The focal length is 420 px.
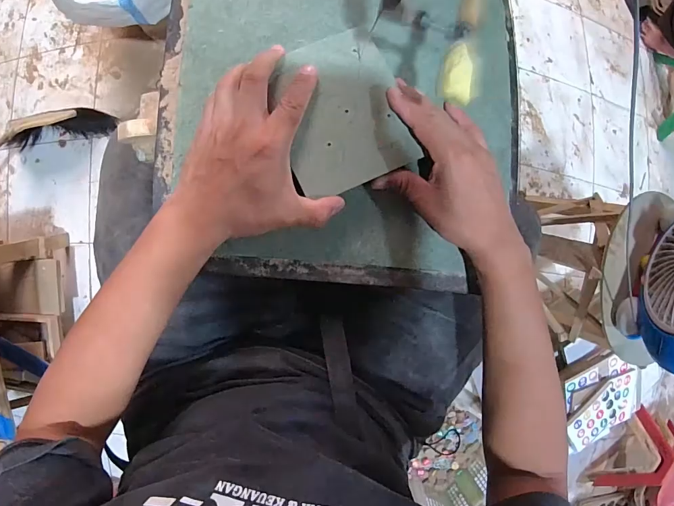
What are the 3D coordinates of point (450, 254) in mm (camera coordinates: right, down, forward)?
(114, -1, 409)

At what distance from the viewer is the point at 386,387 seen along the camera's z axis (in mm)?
456

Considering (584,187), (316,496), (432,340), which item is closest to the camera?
(316,496)

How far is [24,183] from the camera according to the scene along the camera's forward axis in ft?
3.10

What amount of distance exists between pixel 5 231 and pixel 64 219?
22.4 cm

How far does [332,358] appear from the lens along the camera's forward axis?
402 mm

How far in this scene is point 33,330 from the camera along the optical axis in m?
0.82

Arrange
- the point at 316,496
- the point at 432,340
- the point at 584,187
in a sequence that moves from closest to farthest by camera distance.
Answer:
the point at 316,496
the point at 432,340
the point at 584,187

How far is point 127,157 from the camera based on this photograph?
1.544 ft

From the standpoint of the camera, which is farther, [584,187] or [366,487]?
[584,187]

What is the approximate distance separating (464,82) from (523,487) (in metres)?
0.34

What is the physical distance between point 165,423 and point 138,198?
26.1cm

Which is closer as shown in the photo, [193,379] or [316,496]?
[316,496]

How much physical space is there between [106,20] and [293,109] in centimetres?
53.9

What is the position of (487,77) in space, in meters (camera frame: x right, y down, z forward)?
(0.165, -0.188, 0.397)

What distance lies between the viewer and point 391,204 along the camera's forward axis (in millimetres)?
396

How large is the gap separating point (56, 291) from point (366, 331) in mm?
791

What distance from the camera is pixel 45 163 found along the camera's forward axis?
946 mm

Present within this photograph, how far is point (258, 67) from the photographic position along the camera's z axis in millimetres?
323

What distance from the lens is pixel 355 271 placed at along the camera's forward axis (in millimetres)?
401

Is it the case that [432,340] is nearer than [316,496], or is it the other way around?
[316,496]

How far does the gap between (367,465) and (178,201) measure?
0.938ft

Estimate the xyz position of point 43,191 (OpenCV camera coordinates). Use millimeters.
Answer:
(-813, -207, 959)
